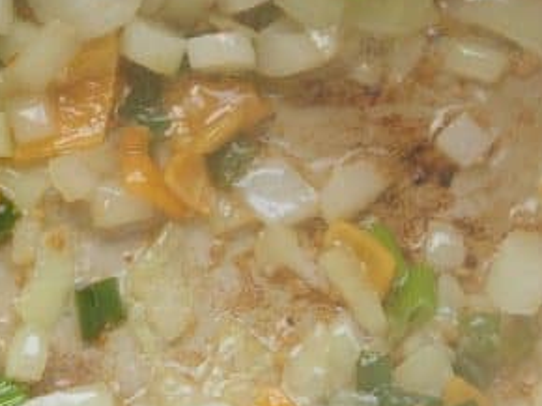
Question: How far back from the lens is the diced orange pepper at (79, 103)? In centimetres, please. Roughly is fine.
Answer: 40

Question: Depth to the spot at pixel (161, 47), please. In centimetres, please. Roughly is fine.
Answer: 40

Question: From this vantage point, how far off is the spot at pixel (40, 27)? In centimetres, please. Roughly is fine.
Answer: 40

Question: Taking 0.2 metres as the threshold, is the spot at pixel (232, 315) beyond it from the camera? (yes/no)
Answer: yes

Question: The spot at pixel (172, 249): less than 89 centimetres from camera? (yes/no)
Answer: yes

